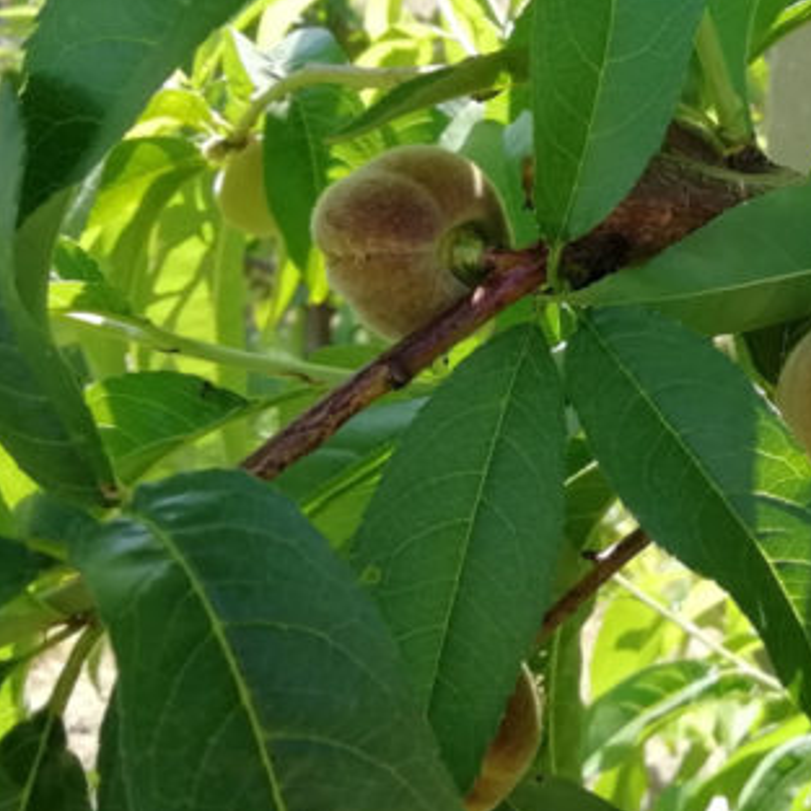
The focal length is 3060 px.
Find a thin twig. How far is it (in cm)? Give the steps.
Pixel: (400, 364)
Opposite edges: (252, 472), (545, 255)
Apparent size = sqrt((545 - 252)^2 + (472 - 255)^2) = 365 px
Real size: about 6.0 cm
Depth = focal length * real size / apparent size = 3060 * 6.0 / 365 = 50.3 cm
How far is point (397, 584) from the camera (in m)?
0.477
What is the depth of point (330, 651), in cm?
42.6
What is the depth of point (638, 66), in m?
0.496
